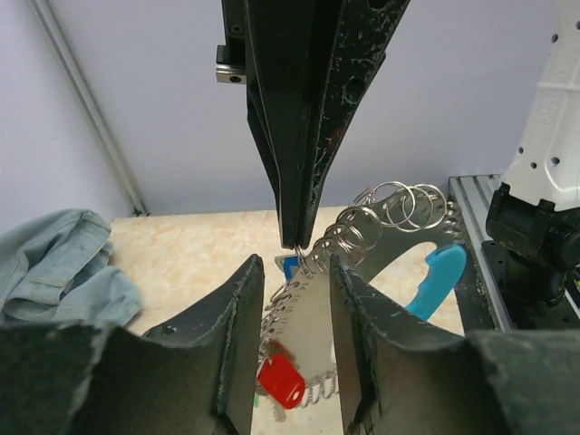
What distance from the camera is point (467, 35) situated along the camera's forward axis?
57.2 centimetres

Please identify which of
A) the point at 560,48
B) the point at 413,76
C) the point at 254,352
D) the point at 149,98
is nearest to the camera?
the point at 254,352

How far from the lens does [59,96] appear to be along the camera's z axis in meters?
0.70

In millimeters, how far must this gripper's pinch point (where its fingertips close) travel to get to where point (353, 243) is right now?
32

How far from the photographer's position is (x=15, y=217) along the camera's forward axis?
610 millimetres

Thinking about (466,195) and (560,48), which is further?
(466,195)

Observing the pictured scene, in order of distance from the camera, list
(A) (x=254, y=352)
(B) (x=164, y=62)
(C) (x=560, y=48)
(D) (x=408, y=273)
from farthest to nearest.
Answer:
(B) (x=164, y=62) > (D) (x=408, y=273) > (C) (x=560, y=48) > (A) (x=254, y=352)

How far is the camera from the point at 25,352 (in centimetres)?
3.3

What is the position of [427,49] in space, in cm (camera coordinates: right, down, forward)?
(22.4, -28.5, 59.2)

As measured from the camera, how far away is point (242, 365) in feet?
0.28

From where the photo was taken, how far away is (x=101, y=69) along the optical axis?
0.71 m

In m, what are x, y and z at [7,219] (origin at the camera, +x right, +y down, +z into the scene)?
(-0.488, 0.003, 0.596)

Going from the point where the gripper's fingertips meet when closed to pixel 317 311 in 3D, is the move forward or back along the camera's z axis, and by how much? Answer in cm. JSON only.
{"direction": "forward", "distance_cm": 3.2}

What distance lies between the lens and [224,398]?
6.9cm

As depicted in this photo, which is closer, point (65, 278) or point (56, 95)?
point (65, 278)

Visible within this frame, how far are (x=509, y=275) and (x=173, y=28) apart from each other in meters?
0.68

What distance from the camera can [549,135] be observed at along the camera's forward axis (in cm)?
32.6

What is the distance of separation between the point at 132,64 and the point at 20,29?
18.7 centimetres

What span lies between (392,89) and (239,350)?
0.64m

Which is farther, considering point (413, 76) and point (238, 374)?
point (413, 76)

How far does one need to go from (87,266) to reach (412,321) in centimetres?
62.6

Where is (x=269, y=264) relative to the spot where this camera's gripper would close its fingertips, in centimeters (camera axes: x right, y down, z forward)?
(-4.3, 5.7, 44.0)

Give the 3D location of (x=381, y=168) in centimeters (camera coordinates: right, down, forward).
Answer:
(17.6, -10.2, 72.3)

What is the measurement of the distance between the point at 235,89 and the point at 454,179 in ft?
1.54

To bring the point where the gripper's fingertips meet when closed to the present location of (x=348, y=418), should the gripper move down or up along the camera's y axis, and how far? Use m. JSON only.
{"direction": "down", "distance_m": 0.030}

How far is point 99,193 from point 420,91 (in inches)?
27.79

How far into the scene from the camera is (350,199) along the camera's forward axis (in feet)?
2.54
